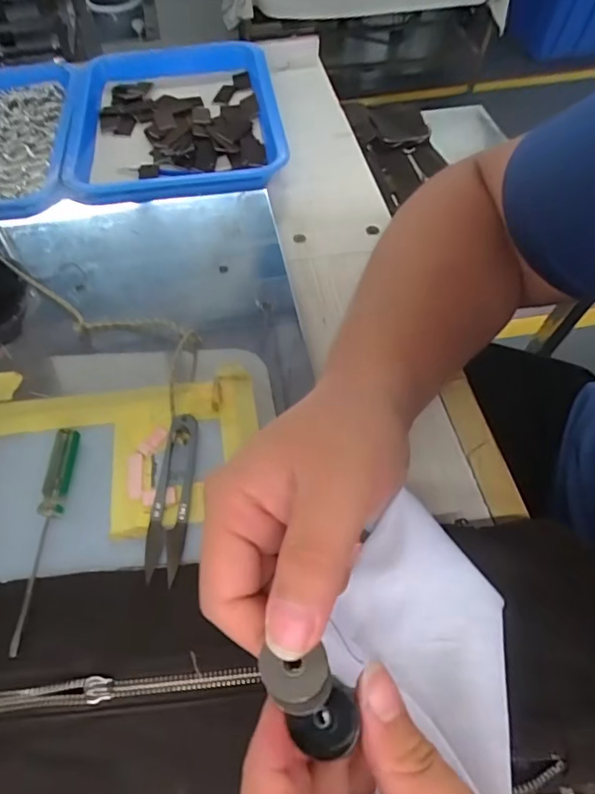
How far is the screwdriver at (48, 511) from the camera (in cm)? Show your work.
Edge pixels: (70, 429), (13, 659)
Real size across the view ≈ 13.9 cm
Apparent size = sqrt((70 - 13)^2 + (659 - 429)^2) = 237 px
Focal length ≈ 480 px
Depth = focal length * real size / apparent size = 480 * 13.9 / 237 = 28.2 cm
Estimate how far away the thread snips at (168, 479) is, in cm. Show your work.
Edge pixels: (179, 415), (149, 582)
Real size across the view ≈ 10.3 cm
Apparent size = sqrt((179 - 149)^2 + (582 - 415)^2) = 170 px
Depth = focal length * real size / apparent size = 480 * 10.3 / 170 = 29.1 cm
